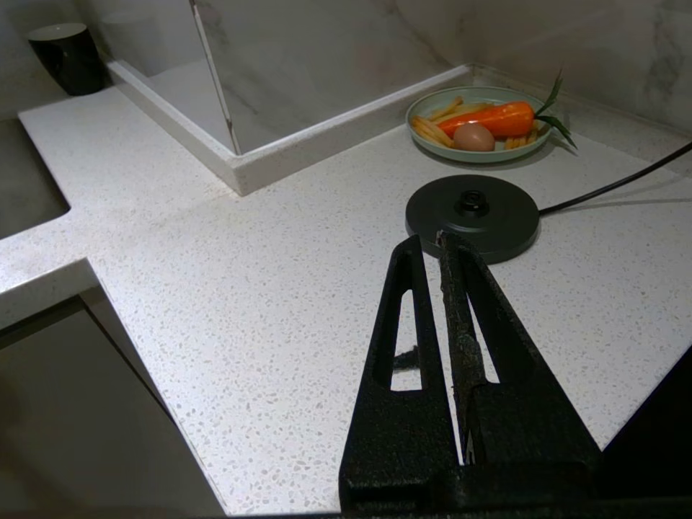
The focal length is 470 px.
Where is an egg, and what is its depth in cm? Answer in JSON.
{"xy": [475, 139], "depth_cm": 56.4}
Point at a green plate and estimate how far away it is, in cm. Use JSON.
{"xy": [478, 94], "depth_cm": 65.6}
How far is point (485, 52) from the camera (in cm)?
69.6
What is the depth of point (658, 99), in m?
0.541
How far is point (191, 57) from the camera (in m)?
0.496
